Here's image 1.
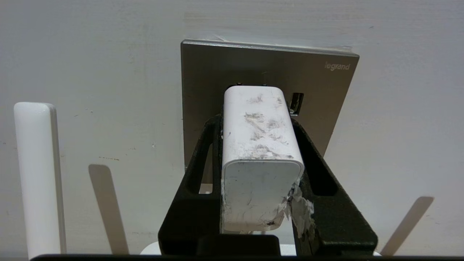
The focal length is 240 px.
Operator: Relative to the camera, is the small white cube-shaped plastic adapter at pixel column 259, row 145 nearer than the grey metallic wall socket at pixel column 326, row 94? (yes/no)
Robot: Yes
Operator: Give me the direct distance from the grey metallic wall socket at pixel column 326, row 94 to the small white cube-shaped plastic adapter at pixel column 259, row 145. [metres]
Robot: 0.062 meters
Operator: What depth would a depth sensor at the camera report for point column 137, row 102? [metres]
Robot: 0.140 meters
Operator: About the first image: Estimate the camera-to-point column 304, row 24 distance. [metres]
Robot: 0.119 meters
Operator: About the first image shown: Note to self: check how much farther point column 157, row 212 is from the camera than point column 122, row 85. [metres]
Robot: 0.059 meters
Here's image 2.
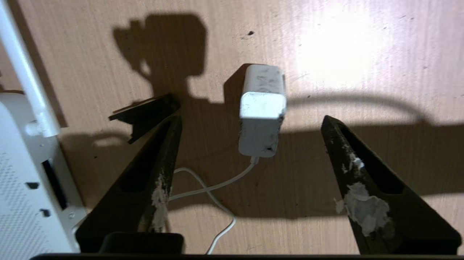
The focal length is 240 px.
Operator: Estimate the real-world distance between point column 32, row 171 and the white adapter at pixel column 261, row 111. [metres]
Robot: 0.210 meters
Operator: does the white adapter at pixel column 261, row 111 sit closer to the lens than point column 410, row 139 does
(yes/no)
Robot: Yes
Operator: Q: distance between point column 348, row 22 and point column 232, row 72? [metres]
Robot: 0.103 meters
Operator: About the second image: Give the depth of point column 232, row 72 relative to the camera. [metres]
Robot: 0.216 meters
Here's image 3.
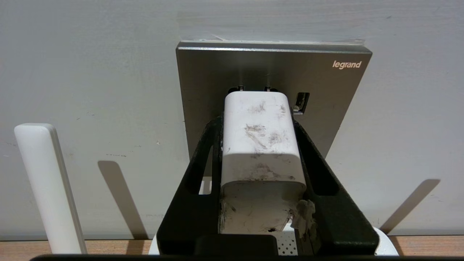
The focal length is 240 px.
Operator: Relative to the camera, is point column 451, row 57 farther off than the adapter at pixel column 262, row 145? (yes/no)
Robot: Yes
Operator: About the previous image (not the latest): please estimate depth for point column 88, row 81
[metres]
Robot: 0.240 meters
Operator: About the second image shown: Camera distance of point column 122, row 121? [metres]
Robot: 0.242 meters
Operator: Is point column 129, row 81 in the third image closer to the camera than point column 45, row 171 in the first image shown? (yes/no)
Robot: No
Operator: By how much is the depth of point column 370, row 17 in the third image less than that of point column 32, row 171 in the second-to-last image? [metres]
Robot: 0.103 meters
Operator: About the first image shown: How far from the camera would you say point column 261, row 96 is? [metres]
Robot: 0.112 meters
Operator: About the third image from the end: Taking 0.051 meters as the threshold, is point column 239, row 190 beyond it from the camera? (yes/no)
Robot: Yes
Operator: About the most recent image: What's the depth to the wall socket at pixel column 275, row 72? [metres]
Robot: 0.113 meters
